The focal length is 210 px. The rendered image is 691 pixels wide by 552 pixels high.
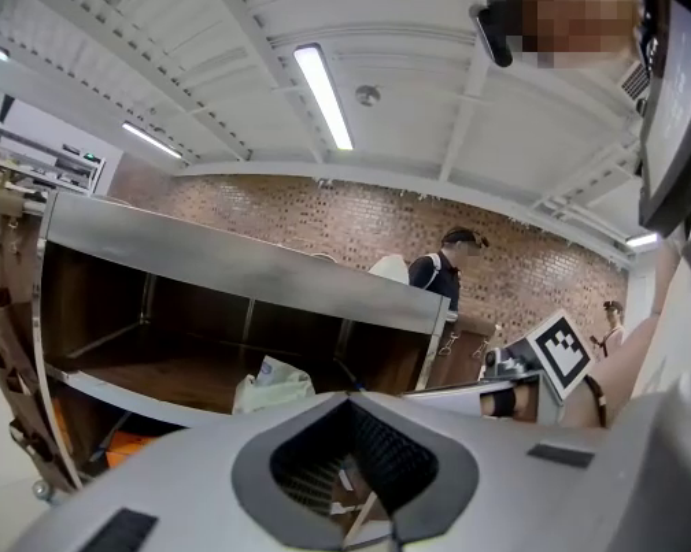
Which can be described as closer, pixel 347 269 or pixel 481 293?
pixel 347 269

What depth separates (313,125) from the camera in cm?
221.3

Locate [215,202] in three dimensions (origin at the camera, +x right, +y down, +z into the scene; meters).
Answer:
(-2.081, -1.239, 2.944)

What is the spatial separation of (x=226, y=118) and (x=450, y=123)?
9.002 ft

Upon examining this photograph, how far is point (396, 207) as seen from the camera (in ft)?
8.31

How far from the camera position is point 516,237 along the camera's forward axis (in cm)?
221.4

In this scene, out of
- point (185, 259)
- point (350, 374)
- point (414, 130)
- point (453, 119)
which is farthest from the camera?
point (414, 130)

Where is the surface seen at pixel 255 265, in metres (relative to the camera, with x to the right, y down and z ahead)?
(-0.122, -0.016, 0.268)

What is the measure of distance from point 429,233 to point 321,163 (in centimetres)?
174.7

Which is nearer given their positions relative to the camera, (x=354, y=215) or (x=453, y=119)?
(x=453, y=119)

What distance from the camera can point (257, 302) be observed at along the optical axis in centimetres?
64.9

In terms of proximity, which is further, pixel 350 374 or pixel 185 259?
pixel 350 374

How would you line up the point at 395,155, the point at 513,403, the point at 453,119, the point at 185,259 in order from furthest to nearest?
the point at 395,155
the point at 453,119
the point at 185,259
the point at 513,403

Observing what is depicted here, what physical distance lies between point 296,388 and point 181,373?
27.4 centimetres

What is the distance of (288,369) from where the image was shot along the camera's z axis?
0.38 metres

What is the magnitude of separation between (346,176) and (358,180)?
7.14 inches

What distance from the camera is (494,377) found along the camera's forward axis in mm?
172

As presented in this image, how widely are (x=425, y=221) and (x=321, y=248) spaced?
1.34 m

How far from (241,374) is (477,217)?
2.88 meters

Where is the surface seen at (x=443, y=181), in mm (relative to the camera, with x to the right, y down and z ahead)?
(1255, -1226, 2438)

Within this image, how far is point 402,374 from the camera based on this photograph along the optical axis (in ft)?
1.41

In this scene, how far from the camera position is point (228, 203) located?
9.506 feet

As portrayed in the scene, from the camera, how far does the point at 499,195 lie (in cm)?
229.1
